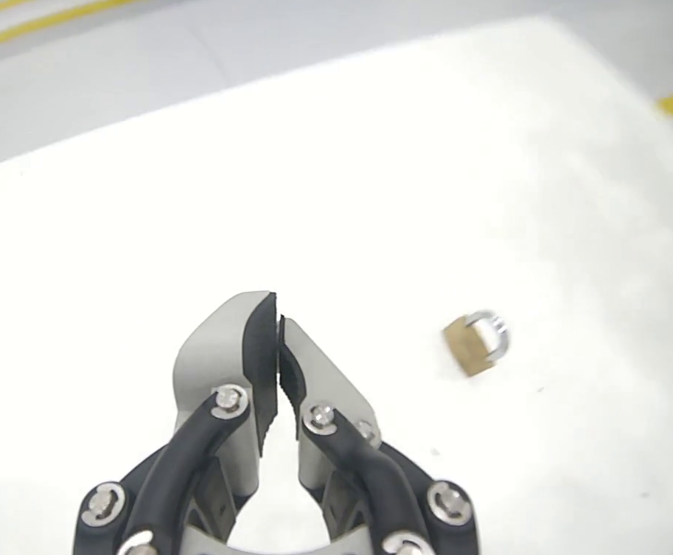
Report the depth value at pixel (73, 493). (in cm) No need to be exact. about 21 cm
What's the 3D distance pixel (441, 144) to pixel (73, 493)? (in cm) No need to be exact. about 48 cm
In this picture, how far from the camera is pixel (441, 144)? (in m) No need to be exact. about 0.42 m
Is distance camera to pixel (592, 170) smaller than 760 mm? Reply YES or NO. YES
